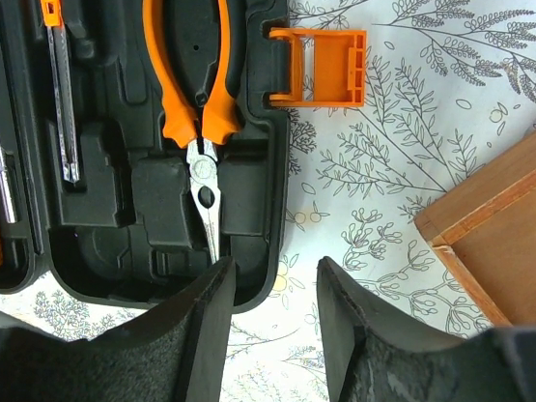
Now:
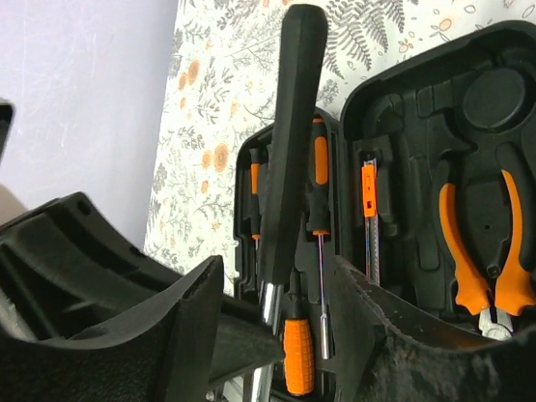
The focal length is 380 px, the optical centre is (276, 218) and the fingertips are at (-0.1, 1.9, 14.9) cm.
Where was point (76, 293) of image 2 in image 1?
out of view
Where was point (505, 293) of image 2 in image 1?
[212, 121]
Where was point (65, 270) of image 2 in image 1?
out of view
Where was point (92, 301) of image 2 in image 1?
out of view
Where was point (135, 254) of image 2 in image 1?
out of view
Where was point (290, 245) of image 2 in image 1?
out of view
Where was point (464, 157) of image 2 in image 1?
out of view
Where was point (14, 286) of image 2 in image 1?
out of view
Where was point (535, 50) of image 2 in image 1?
out of view
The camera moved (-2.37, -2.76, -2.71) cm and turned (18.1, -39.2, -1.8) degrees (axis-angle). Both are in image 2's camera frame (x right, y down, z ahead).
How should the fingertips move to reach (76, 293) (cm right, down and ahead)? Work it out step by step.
Match in image 1: out of view, so can't triangulate
Depth: about 14.4 cm
Right of the camera = (x - centre x) * depth / focal length = (76 - 276) * 14.4 / 380 = -7.6 cm
Down from the camera = (y - centre y) * depth / focal length = (293 - 218) * 14.4 / 380 = 2.8 cm
Offset = (right, down, depth) - fingertips = (-7.6, 2.8, 14.4) - (-0.1, 1.9, 14.9) = (-7.5, 0.9, -0.5) cm
If I closed now, would that point be between the fingertips? no
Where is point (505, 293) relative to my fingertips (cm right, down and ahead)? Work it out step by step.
Match in image 1: (212, 121)
Lens distortion: small
Corrected for the turn = (212, 121) rotated by (-18.1, 39.2, 1.8) degrees = (494, 246)
Parallax in y = 246 - 293 = -47 px
Pixels from centre = 246 - 218 = 28 px
Depth = (focal length * move down - pixels from centre * move ahead) / parallax = (380 * (-2.76) - 28 * (-2.71)) / (-47) = (-1048.8 - (-75.88)) / (-47) = -972.92 / (-47) = 20.7 cm
Right of the camera: about 12.6 cm
Down from the camera: about 4.2 cm
Offset = (right, down, depth) - fingertips = (12.6, 4.2, 20.7) - (-0.1, 1.9, 14.9) = (12.7, 2.3, 5.8) cm
If I closed now, would that point be between the fingertips? no
